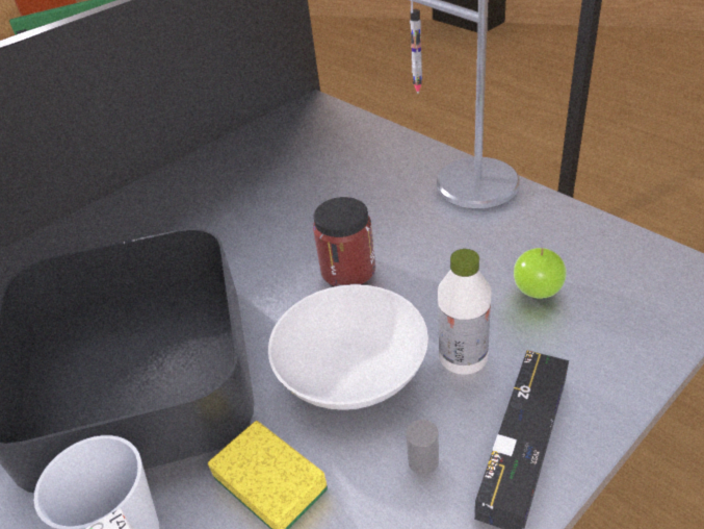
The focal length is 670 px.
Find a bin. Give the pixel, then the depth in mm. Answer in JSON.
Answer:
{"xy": [116, 355], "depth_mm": 840}

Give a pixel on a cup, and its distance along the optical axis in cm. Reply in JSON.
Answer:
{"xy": [97, 488], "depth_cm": 65.2}

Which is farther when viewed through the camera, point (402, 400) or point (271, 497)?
point (402, 400)

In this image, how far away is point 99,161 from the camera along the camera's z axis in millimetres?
1088

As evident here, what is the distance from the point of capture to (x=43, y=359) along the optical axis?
0.847m

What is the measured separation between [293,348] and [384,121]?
1.867 feet

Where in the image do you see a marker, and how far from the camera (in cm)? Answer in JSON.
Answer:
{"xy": [416, 48], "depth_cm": 98.0}

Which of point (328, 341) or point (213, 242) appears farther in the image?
point (213, 242)

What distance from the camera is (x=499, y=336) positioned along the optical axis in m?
0.802

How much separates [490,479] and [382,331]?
244mm

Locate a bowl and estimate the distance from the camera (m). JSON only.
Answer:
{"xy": [348, 346], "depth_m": 0.810}

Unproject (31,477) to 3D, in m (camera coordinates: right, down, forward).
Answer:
(-0.322, 0.214, 0.683)

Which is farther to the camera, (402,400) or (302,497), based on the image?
(402,400)

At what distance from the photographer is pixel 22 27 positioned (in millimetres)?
1930

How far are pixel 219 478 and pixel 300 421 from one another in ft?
0.352

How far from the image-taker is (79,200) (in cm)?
109.3

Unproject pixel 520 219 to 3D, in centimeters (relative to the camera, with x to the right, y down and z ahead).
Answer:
(24.5, -6.6, 96.8)

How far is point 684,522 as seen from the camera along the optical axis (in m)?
1.497

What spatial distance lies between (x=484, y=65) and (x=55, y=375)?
0.677 metres

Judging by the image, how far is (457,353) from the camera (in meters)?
0.744

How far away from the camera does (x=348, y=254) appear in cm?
85.0
